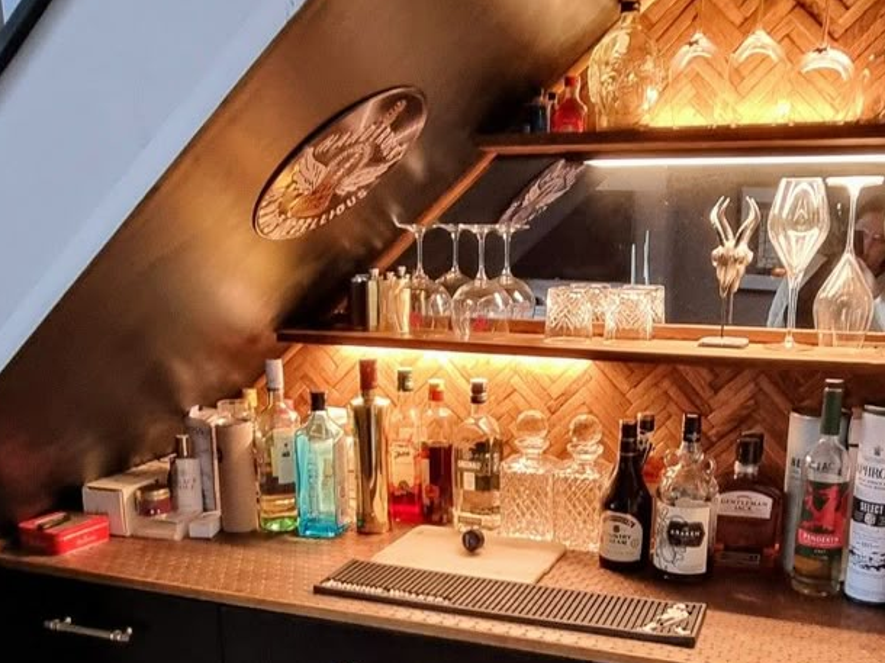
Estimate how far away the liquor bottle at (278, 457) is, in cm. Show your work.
Edge pixels: (276, 358), (276, 535)
True size ≈ 32.3 cm
Apparent size = 535 - 358 = 177 px
Focal length ≈ 1010 px
Depth = focal length · true size / apparent size = 1010 · 32.3 / 177 = 184.3 cm
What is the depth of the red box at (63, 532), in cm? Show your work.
Edge pixels: (16, 537), (110, 533)
True size ≈ 16.0 cm
Apparent size = √((110 - 16)² + (537 - 533)²) = 94 px
Depth = focal length · true size / apparent size = 1010 · 16.0 / 94 = 171.9 cm
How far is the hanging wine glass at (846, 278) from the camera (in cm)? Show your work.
Edge pixels: (848, 180), (846, 341)
True size ≈ 25.7 cm
Apparent size = √((848 - 846)² + (341 - 180)²) = 161 px
Depth = focal length · true size / apparent size = 1010 · 25.7 / 161 = 161.2 cm
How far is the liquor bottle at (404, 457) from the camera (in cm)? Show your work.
Edge pixels: (402, 369), (406, 525)
True size ≈ 30.1 cm
Apparent size = √((406 - 402)² + (525 - 369)²) = 156 px
Depth = focal length · true size / apparent size = 1010 · 30.1 / 156 = 194.9 cm
